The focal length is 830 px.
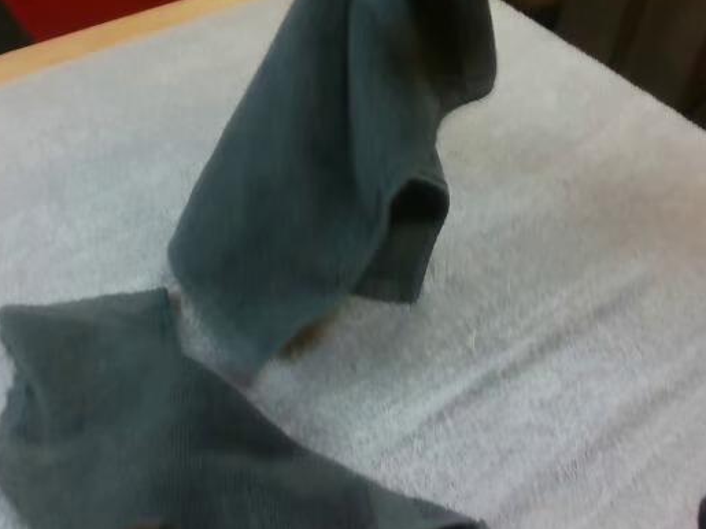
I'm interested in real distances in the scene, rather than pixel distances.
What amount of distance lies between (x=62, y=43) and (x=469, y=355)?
402mm

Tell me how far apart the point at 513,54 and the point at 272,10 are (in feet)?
0.682

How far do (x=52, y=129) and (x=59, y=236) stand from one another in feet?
0.332

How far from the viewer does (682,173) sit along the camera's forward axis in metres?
0.634

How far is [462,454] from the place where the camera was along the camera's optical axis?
18.17 inches

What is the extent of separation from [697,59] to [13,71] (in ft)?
4.221

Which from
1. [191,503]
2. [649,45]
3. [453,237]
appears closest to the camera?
[191,503]

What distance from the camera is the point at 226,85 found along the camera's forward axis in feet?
2.136

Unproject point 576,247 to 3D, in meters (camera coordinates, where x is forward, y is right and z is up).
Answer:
(0.573, 0.155, 0.012)

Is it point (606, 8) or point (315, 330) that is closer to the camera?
point (315, 330)

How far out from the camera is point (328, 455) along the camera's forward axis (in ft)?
1.492

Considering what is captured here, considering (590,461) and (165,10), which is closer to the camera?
(590,461)

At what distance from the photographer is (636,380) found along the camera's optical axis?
1.653 ft

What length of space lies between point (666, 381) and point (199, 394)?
0.280 meters

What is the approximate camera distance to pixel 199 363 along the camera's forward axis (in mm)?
482

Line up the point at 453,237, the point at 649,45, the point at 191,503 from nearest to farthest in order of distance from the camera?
the point at 191,503
the point at 453,237
the point at 649,45

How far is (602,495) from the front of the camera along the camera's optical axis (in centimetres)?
45.2

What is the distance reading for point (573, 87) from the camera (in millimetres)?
692

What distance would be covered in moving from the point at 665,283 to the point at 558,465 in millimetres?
170

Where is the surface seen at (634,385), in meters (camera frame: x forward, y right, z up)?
(0.500, 0.171, -0.074)

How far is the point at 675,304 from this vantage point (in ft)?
1.791

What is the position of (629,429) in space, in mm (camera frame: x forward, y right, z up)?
(480, 162, -97)

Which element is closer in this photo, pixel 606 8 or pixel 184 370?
pixel 184 370
